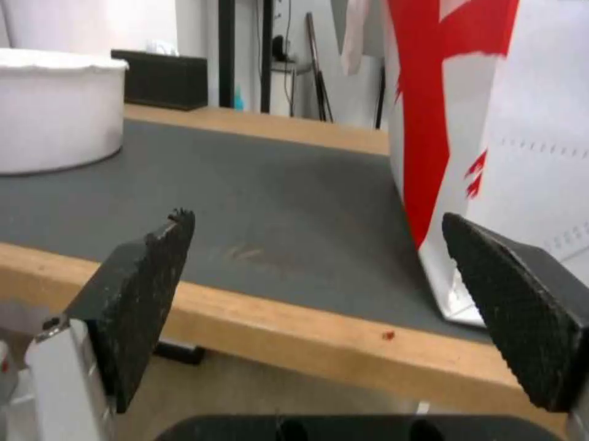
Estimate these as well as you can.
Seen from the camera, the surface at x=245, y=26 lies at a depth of 1375 mm.
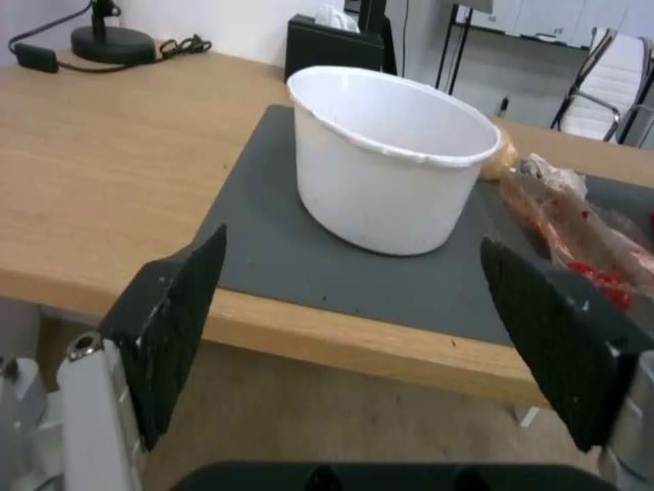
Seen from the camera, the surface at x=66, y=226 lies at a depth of 305 mm.
